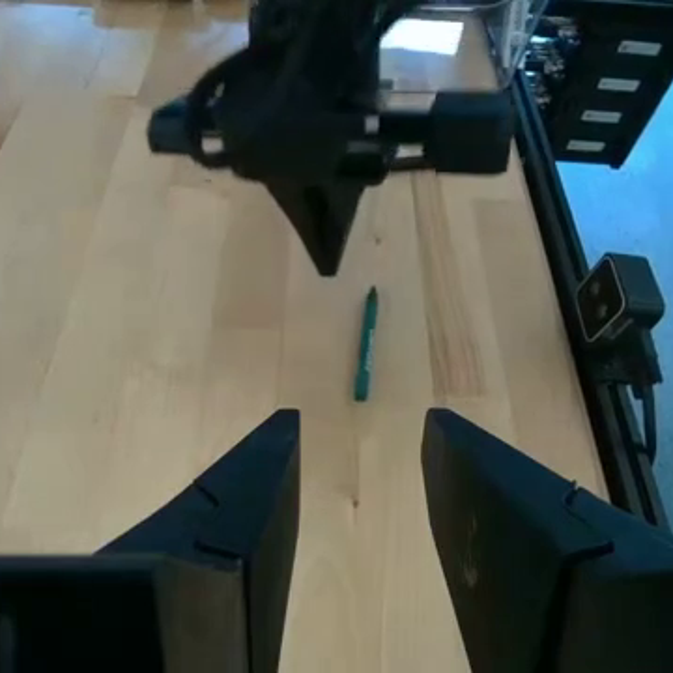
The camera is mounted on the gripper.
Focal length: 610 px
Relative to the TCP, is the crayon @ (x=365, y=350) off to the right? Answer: Yes.
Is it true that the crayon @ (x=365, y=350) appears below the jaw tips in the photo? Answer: No.
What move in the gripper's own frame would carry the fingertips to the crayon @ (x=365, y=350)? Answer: Right 0.026 m, down 0.081 m, forward 0.264 m.
